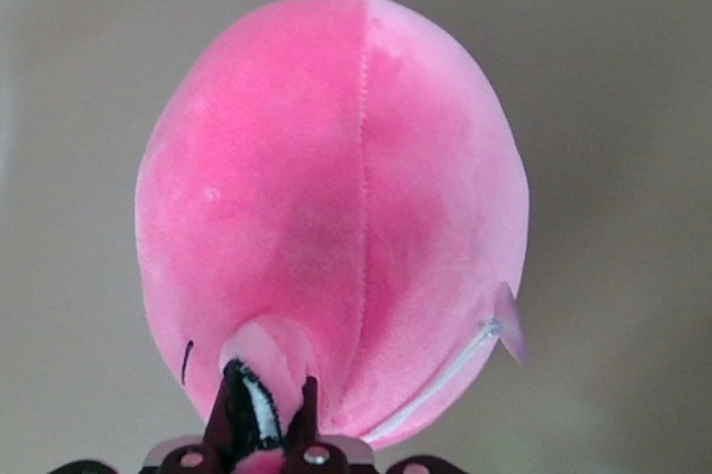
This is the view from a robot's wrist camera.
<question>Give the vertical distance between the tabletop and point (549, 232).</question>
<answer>Its height is 0 millimetres.</answer>
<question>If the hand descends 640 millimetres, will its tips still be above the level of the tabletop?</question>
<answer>no</answer>
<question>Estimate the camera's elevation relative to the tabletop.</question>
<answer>It's 551 millimetres up.</answer>
